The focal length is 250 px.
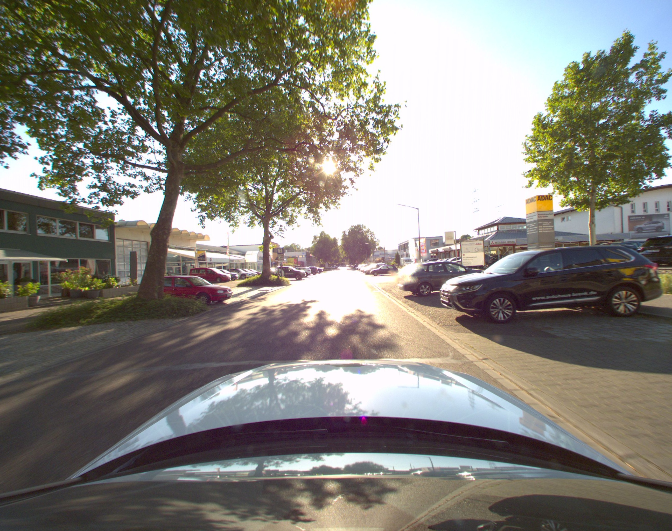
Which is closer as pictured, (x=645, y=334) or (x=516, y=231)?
(x=645, y=334)

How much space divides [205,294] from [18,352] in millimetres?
6537

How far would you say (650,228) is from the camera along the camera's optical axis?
106 ft

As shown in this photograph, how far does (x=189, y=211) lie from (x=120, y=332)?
13.0 meters

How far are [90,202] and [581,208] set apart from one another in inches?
1177

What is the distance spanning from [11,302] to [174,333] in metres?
11.2

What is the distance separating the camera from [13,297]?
11578 millimetres

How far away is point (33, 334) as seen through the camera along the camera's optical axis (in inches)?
272

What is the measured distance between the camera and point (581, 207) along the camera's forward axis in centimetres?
1830

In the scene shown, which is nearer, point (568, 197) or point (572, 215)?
point (568, 197)

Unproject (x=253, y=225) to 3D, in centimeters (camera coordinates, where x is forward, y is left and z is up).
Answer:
(3106, 1082, 469)

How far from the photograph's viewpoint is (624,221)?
106 feet

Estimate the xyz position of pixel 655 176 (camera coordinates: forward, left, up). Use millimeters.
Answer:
(14955, -18743, 5106)

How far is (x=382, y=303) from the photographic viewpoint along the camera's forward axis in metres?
10.4

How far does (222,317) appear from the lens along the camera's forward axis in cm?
864

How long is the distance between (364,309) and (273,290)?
39.2 ft

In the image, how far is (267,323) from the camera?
6.95 metres

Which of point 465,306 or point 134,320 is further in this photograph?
point 134,320

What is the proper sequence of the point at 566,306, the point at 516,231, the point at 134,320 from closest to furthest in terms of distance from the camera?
the point at 566,306 → the point at 134,320 → the point at 516,231

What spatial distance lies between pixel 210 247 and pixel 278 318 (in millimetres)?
58068

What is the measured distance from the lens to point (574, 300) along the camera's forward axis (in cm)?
580

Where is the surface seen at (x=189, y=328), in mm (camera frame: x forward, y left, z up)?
(7087, 4264, -1793)

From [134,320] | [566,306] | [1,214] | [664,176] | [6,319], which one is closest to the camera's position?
[566,306]
